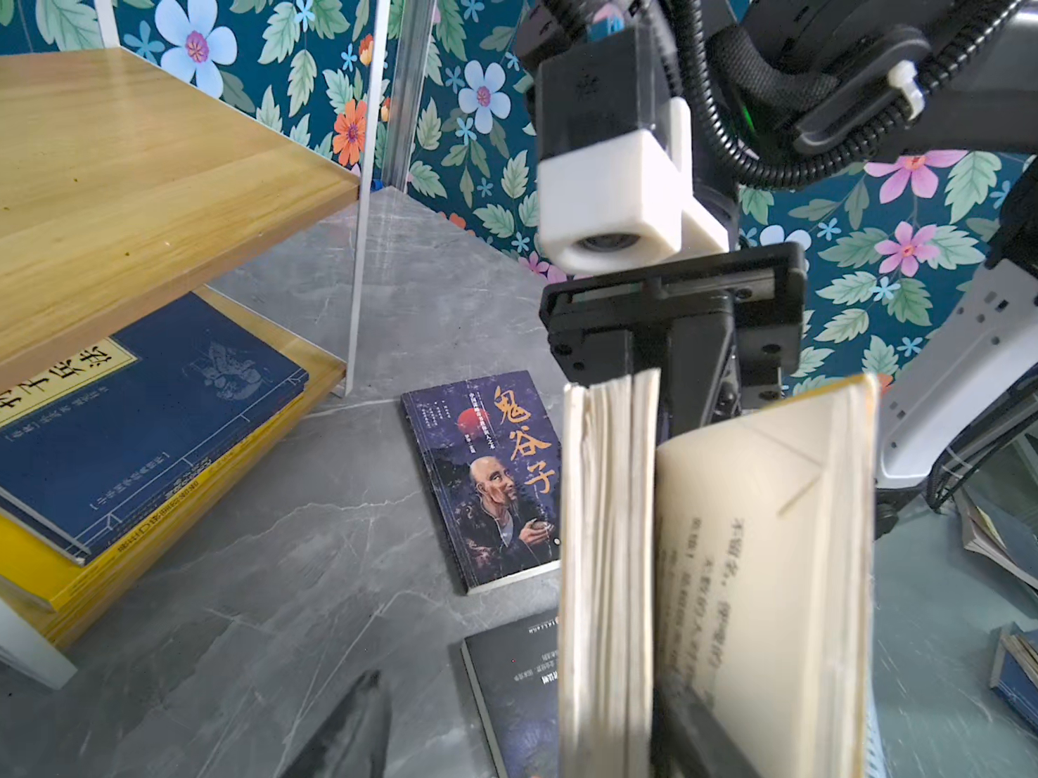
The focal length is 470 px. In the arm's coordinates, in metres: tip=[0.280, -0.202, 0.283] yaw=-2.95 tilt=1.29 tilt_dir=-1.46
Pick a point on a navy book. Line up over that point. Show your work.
Navy book: pixel (84, 446)
Going straight down, the gripper lands at: (518, 699)
Error right in the image ≈ -0.224 m
Error up in the image ≈ 0.172 m
Image right, in the arm's axes = (cos(yaw), sin(yaw)) = (cos(-2.95), sin(-2.95)) = (-0.982, -0.190)
Image up, in the arm's axes = (-sin(yaw), cos(yaw)) = (0.190, -0.982)
Move = error right × image right + error up × image up = -0.224 × (-0.982, -0.190) + 0.172 × (0.190, -0.982) = (0.253, -0.126) m
Target = tip + move = (0.280, -0.202) + (0.253, -0.126) = (0.533, -0.328) m
Length of the move = √(0.253² + (-0.126)²) = 0.283 m
Already lined up (within 0.02 m)? 0.283 ≥ 0.02, so no
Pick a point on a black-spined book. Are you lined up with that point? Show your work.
Black-spined book: pixel (505, 654)
Going straight down, the gripper lands at: (518, 699)
Error right in the image ≈ 0.067 m (as if seen from straight overhead; perspective puts the point's pixel left of the landing spot)
Error up in the image ≈ 0.115 m
Image right, in the arm's axes = (cos(yaw), sin(yaw)) = (cos(-2.95), sin(-2.95)) = (-0.982, -0.190)
Image up, in the arm's axes = (-sin(yaw), cos(yaw)) = (0.190, -0.982)
Move = error right × image right + error up × image up = 0.067 × (-0.982, -0.190) + 0.115 × (0.190, -0.982) = (-0.044, -0.126) m
Target = tip + move = (0.280, -0.202) + (-0.044, -0.126) = (0.236, -0.328) m
Length of the move = √((-0.044)² + (-0.126)²) = 0.133 m
Lined up (within 0.02 m)? 0.133 ≥ 0.02, so no
